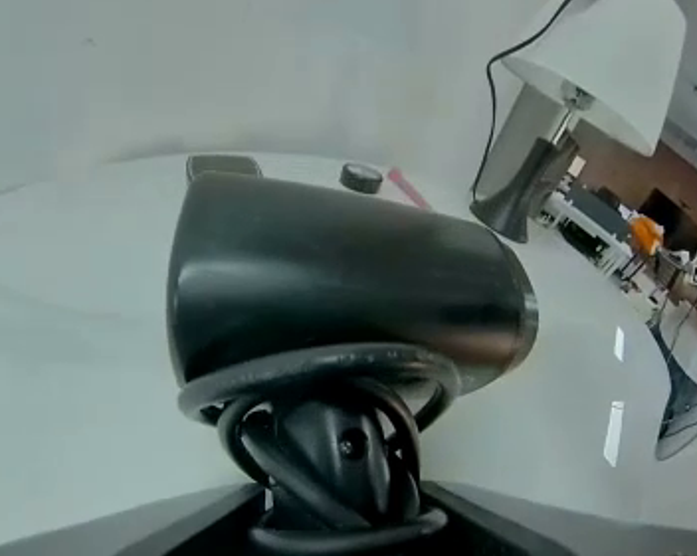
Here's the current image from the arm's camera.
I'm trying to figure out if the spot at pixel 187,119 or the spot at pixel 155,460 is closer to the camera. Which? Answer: spot at pixel 155,460
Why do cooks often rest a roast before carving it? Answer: Resting lets the juices settle so that less runs out when the meat is cut.
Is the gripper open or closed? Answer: Partly open
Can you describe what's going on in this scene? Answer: A black object that looks like a hair dryer, with its cord wrapped around the handle, is in front of the camera over a glossy white table. Behind it are a lamp with a white shade, a small round black item and a thin pink item. A cluttered room is visible off to the right.
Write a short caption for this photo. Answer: Cord-wrapped black appliance above a white table
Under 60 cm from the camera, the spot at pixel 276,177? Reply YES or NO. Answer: YES
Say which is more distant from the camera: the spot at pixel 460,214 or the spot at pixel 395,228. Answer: spot at pixel 460,214
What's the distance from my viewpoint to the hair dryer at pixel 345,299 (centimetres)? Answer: 9.4
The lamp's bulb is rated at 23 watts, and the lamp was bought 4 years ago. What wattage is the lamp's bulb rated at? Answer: The lamp's bulb is rated at 23 watts.
